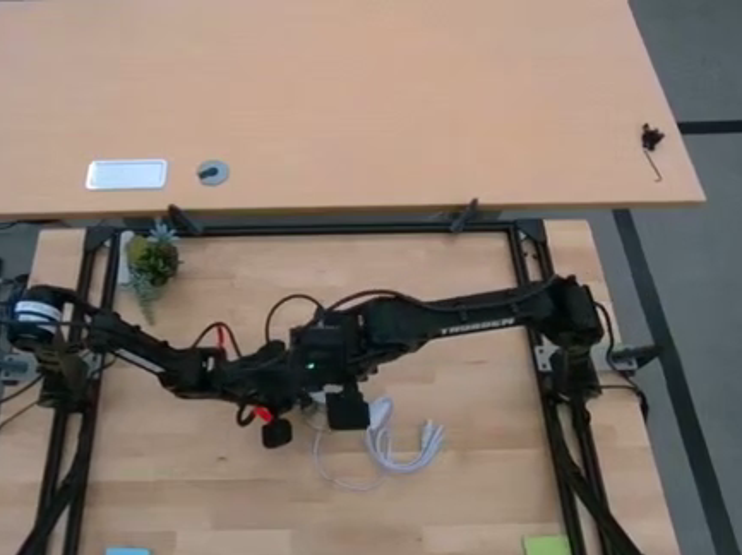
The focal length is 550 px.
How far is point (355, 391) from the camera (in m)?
0.834
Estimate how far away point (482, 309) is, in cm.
66.6
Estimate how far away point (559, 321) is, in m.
0.663
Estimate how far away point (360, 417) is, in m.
0.806
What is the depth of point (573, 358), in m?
0.820
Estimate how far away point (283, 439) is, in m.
0.911
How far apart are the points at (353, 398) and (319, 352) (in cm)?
15.9
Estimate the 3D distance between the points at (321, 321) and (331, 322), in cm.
2.2
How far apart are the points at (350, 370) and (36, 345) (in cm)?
41.1
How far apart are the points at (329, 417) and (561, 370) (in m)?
0.405
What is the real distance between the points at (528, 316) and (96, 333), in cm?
54.3
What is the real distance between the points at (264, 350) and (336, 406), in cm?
24.3
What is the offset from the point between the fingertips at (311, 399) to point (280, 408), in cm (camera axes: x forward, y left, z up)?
-7.9, 5.3, -0.1
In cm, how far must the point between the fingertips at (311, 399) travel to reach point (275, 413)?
9.8
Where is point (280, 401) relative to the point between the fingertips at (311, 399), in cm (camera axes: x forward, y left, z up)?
-9.0, 5.3, 1.2
